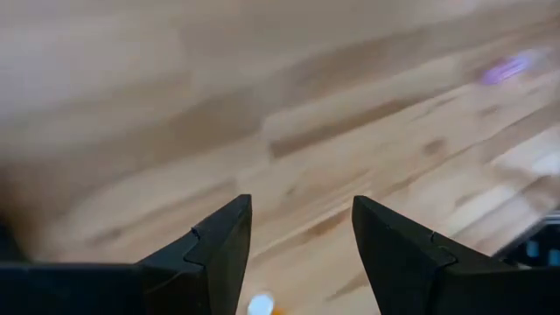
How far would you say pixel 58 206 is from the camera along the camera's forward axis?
0.221 metres

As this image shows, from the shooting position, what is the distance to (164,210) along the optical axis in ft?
0.838

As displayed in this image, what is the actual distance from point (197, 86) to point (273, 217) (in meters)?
0.153

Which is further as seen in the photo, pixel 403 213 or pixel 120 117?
pixel 403 213

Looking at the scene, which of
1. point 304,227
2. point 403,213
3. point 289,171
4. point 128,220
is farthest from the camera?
point 403,213

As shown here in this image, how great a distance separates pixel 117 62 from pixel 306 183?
0.680 ft

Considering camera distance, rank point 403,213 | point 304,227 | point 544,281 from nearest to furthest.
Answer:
point 544,281 < point 304,227 < point 403,213

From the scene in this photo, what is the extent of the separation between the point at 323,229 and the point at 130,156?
0.718 feet

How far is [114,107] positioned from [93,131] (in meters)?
0.025

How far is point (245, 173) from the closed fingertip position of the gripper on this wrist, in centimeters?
17.7

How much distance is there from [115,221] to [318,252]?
21.8 centimetres

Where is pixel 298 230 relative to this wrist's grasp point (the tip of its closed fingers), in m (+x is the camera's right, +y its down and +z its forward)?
(0.009, 0.061, 0.211)

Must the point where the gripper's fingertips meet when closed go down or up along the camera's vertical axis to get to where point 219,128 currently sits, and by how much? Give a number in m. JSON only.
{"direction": "up", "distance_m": 0.048}

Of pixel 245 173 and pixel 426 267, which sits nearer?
pixel 426 267

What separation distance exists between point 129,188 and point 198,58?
125 mm

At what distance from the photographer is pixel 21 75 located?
7.70 inches

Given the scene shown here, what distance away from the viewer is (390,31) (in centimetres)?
31.4

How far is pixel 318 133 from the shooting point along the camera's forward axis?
0.997 feet

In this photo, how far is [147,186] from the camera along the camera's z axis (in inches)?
9.66

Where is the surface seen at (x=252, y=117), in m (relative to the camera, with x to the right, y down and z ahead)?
(-0.028, -0.040, 0.271)

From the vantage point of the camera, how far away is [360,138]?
32.8 cm

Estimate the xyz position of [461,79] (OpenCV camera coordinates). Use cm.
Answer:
(24.2, -10.8, 37.7)

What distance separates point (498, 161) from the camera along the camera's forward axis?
0.453 metres

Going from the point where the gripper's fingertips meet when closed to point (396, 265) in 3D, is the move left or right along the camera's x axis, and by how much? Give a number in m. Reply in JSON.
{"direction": "right", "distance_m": 0.021}

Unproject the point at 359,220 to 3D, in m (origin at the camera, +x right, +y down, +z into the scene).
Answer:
(0.027, 0.021, 0.100)

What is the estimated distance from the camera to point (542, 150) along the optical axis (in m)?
0.507

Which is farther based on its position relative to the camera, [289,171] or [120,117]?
[289,171]
